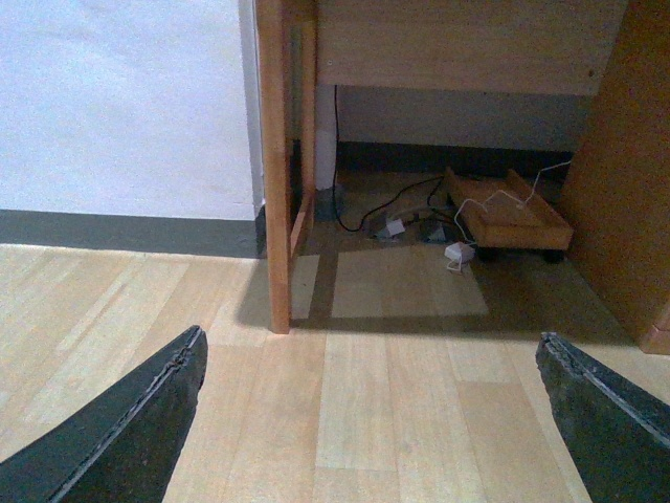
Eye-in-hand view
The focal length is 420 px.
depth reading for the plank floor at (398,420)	67.4 centimeters
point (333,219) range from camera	131.2 centimeters
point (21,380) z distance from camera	71.9 centimeters
